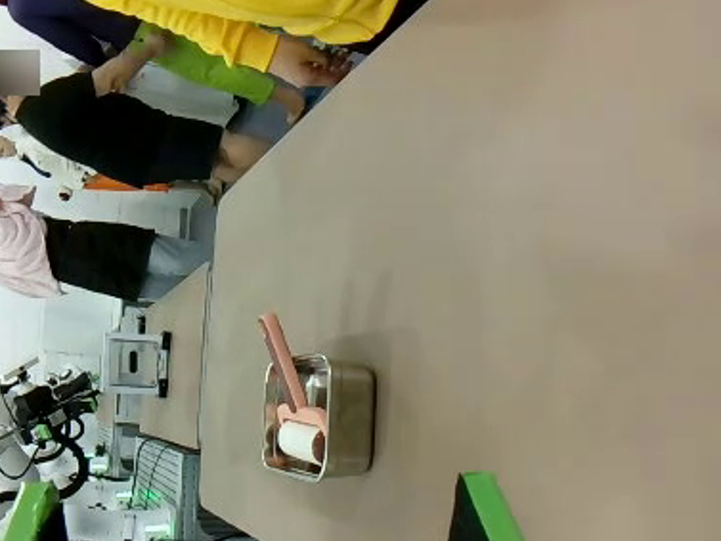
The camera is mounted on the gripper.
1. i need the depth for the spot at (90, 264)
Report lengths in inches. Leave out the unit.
129.0
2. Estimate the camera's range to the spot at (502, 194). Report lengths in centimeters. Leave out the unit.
54.4
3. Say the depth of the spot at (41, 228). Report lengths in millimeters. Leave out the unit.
3145
